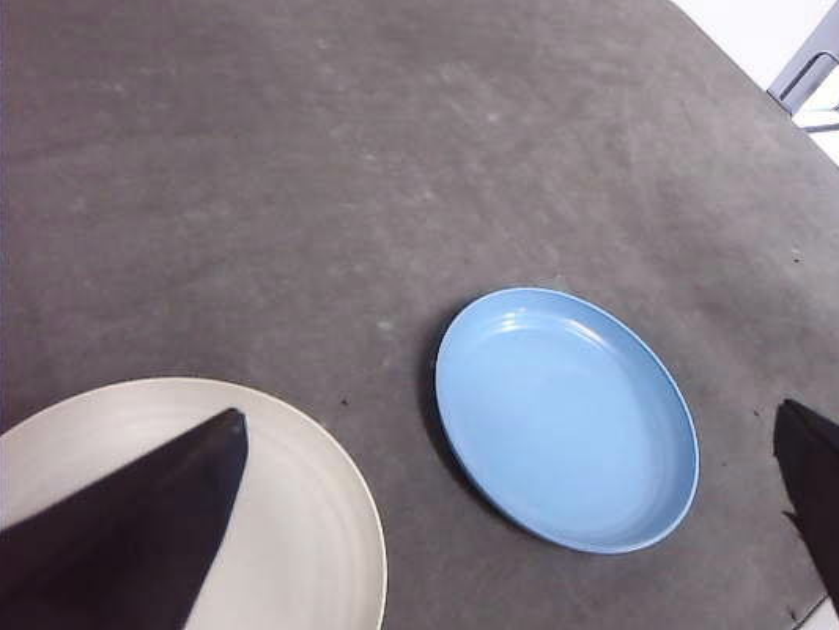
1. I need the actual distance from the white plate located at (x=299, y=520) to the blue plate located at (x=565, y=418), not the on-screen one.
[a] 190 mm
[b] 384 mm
[a]
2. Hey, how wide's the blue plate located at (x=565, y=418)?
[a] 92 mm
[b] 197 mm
[b]
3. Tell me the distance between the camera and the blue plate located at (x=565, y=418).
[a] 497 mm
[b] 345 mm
[a]
